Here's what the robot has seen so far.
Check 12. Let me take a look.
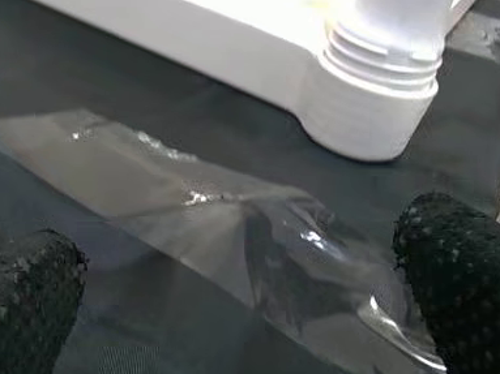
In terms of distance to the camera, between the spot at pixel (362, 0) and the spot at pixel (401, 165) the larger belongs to the spot at pixel (401, 165).
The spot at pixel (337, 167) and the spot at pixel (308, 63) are 6cm apart.
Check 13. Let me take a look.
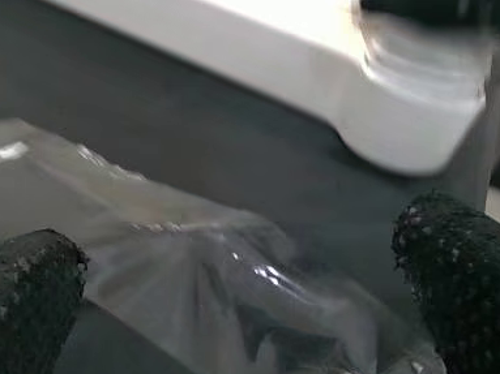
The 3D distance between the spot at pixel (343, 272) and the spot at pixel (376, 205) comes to 6cm.
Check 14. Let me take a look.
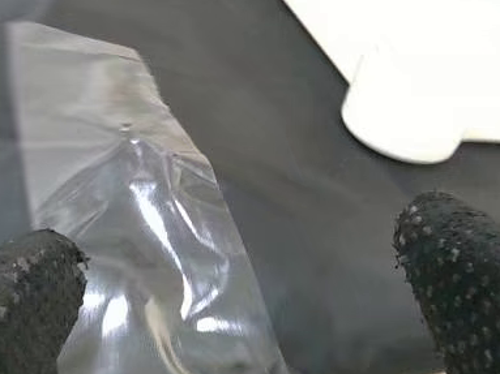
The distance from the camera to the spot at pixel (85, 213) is 18cm.
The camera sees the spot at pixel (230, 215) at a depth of 20cm.
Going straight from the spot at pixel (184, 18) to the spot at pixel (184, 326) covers 21cm.
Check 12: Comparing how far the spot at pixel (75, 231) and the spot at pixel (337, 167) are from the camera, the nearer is the spot at pixel (75, 231).
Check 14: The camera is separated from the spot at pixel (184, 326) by 16cm.
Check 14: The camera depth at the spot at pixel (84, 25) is 28cm.
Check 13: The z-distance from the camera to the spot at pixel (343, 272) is 20cm.
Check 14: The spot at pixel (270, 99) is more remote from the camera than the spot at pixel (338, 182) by 4cm.
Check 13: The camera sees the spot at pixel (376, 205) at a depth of 25cm.
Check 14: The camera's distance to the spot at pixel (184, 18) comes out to 31cm.
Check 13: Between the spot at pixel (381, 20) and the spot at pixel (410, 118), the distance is 4cm.
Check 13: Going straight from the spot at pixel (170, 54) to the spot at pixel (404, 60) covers 14cm.
